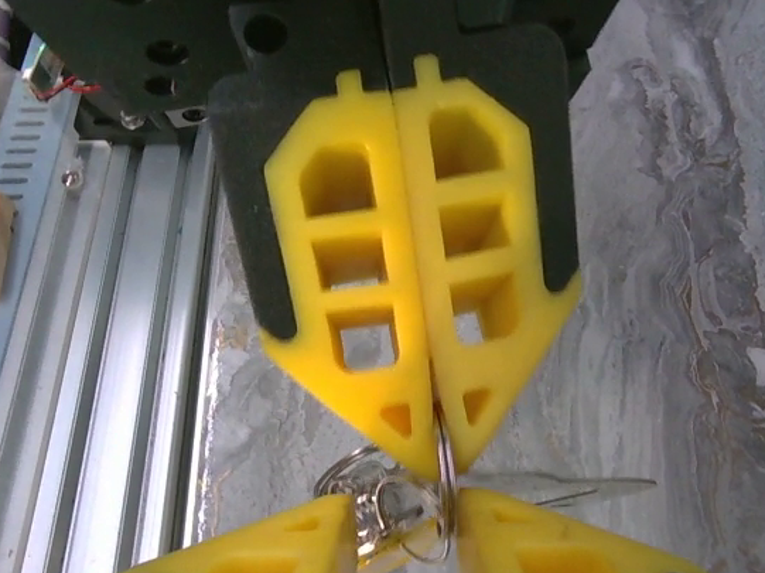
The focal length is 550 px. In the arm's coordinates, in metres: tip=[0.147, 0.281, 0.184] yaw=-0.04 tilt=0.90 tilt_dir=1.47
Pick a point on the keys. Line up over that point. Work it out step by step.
Keys: at (542, 488)
Spot straight below the gripper: (378, 557)
Offset right in the image ≈ 0.077 m
Offset up in the image ≈ 0.028 m
Image right, in the arm's axes = (cos(yaw), sin(yaw)) = (cos(-0.04), sin(-0.04)) = (0.999, -0.040)
Image up, in the arm's axes = (-sin(yaw), cos(yaw)) = (0.040, 0.999)
Move = offset right × image right + offset up × image up = 0.077 × (0.999, -0.040) + 0.028 × (0.040, 0.999) = (0.078, 0.025) m
Target = tip + move = (0.147, 0.281) + (0.078, 0.025) = (0.225, 0.306) m
Distance to move = √(0.078² + 0.025²) = 0.082 m
Already lined up (within 0.02 m)? 0.082 ≥ 0.02, so no
